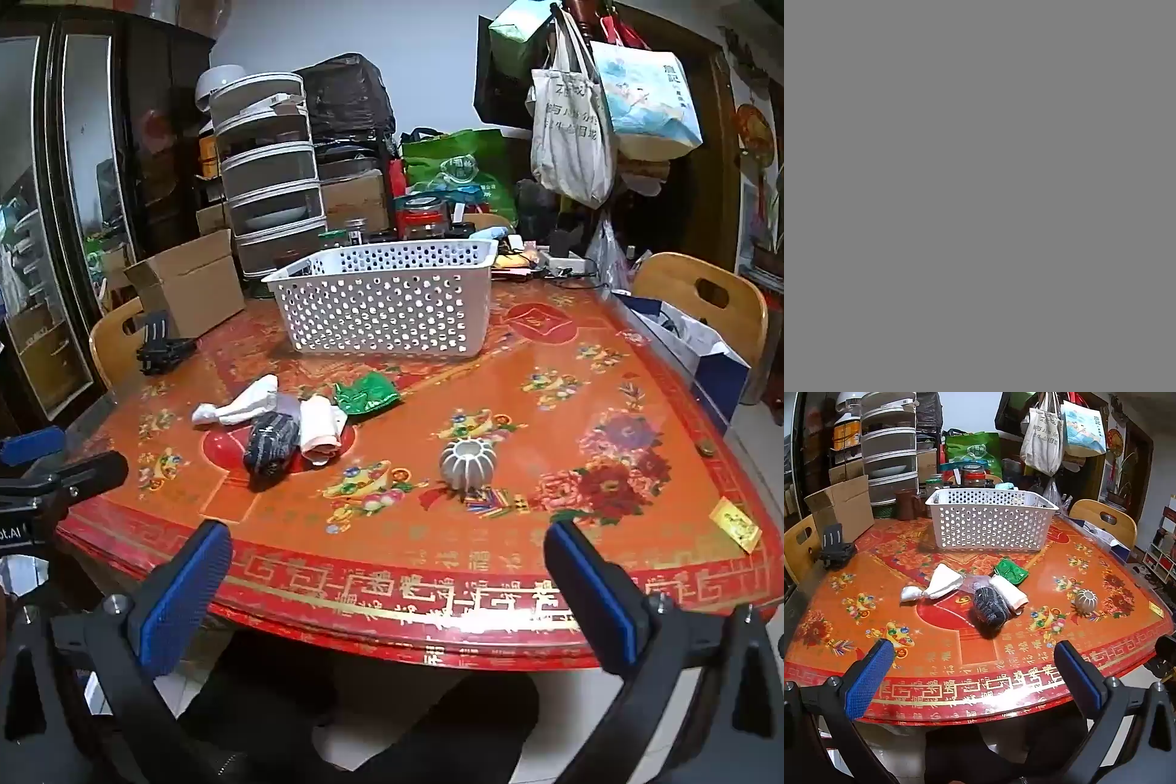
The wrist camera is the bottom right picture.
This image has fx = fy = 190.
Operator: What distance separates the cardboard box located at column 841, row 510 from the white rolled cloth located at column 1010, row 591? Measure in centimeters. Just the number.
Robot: 51.4
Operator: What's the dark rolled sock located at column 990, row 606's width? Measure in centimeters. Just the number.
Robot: 4.3
